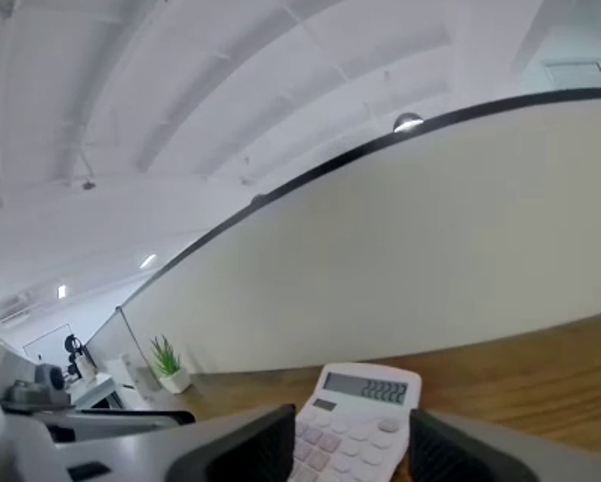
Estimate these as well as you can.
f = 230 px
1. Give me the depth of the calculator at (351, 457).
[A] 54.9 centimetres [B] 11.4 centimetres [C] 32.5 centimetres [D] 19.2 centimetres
B
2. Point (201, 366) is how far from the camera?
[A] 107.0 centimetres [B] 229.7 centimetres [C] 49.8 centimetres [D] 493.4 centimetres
C
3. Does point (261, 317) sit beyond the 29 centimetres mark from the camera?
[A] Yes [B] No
A
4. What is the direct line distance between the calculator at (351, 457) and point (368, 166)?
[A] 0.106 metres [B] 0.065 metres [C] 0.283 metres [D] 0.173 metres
C
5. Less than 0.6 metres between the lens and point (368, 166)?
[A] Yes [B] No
A
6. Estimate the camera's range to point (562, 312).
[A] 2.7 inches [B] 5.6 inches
B
